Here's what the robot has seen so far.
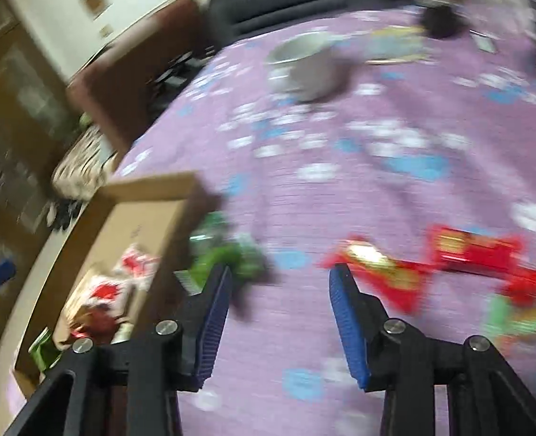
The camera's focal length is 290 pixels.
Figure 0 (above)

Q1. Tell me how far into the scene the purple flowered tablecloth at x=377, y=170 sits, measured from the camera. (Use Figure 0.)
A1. 223 millimeters

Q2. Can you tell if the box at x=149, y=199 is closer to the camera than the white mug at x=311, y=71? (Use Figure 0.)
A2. no

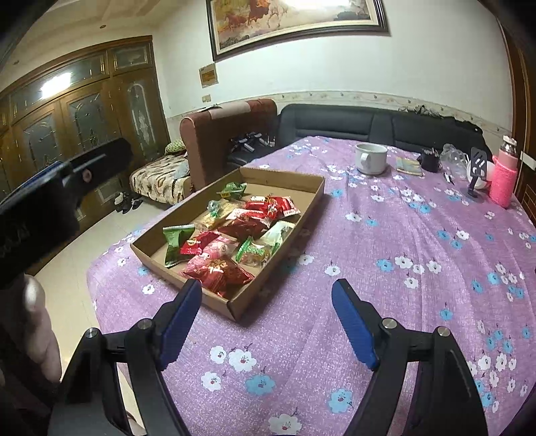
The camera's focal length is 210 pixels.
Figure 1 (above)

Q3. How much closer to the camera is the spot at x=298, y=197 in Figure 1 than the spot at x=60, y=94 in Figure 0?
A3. 2011 millimeters

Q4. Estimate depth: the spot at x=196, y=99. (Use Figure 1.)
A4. 2308 millimeters

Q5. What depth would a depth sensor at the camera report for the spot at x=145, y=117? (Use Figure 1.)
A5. 2446 millimeters

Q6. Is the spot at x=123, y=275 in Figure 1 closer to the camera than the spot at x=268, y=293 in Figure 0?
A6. no

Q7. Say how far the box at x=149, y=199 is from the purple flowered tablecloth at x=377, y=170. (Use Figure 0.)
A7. 262 millimeters

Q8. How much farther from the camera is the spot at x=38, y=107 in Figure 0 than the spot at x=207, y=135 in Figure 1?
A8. 896 millimeters

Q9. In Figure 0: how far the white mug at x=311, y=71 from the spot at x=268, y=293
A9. 234 millimeters

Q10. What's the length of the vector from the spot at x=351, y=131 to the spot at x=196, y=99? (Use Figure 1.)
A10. 2123 millimeters

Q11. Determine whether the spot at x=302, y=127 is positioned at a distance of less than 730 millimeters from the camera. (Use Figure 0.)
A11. yes

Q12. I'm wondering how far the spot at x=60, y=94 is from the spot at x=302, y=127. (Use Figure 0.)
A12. 3377 millimeters

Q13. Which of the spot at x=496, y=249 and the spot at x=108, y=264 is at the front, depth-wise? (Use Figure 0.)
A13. the spot at x=496, y=249

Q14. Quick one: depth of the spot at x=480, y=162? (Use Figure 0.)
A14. 182 millimeters

